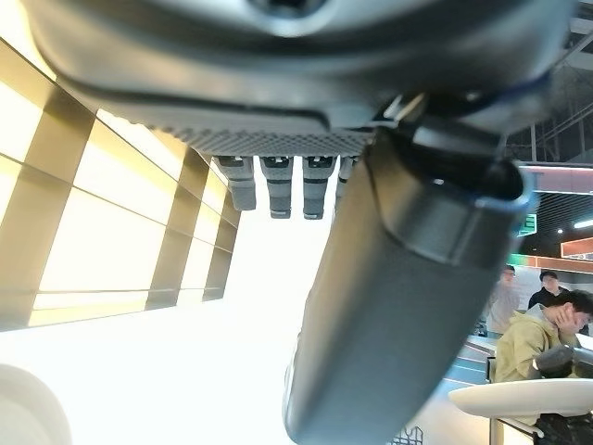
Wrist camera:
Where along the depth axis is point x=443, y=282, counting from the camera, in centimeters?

Estimated at 4.7 centimeters.

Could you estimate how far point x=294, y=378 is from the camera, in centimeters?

Depth: 8.0 centimeters.

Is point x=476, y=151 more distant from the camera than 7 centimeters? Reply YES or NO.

NO

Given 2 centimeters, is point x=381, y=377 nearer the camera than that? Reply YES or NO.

NO

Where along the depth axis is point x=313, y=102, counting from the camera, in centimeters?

Point x=313, y=102 sits about 4.9 centimeters away.

